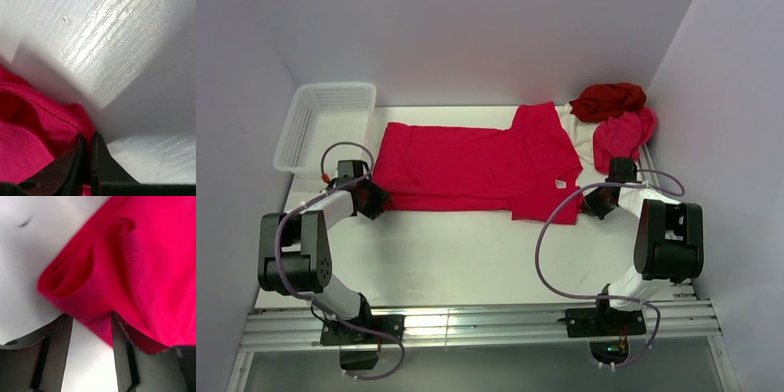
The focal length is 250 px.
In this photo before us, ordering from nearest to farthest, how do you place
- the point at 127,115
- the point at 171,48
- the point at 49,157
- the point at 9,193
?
the point at 9,193, the point at 171,48, the point at 127,115, the point at 49,157

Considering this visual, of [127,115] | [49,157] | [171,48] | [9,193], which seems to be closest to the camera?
[9,193]

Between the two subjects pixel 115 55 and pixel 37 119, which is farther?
pixel 37 119

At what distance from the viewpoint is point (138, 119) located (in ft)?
0.421

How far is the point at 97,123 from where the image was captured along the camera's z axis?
0.142 metres

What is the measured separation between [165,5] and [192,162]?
0.082 metres

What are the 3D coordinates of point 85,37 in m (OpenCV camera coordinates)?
(-0.006, -0.028, 0.114)

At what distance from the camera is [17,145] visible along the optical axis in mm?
152

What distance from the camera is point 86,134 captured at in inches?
5.43

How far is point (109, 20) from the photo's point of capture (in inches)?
4.14

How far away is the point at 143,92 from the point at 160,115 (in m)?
0.015

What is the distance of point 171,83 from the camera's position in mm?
109

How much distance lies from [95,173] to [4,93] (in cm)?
8.0

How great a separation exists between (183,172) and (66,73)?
85 millimetres

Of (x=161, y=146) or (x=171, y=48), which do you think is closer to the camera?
(x=171, y=48)

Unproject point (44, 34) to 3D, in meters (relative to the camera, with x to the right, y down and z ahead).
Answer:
(-0.026, -0.031, 0.122)

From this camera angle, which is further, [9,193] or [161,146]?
[161,146]

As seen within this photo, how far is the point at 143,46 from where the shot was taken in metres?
0.105

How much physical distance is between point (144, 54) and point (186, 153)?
0.058 metres

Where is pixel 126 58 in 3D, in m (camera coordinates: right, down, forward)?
(0.013, -0.018, 0.112)

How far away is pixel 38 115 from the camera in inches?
5.63

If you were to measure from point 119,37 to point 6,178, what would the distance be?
12.8cm

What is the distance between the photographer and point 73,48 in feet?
0.394
